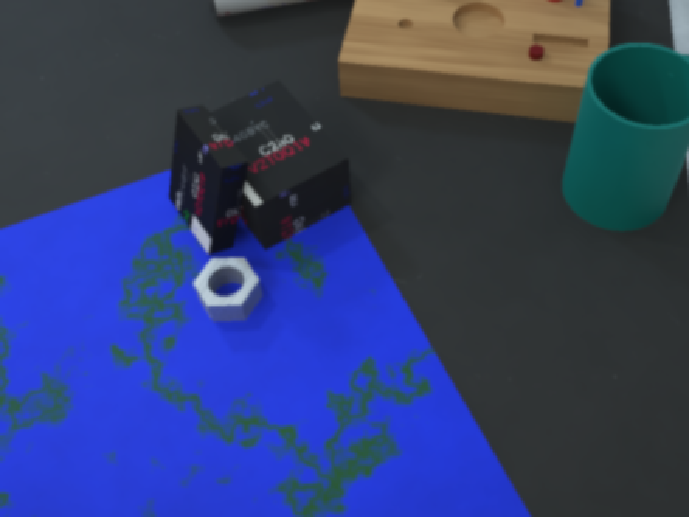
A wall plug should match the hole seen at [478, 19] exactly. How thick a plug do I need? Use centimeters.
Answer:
~4 cm
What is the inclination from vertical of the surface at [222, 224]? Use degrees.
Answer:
~1°
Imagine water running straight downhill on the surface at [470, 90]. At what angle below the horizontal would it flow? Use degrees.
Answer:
~90°
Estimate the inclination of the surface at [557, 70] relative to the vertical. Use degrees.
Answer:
~90°
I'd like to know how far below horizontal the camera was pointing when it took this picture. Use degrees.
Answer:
~55°
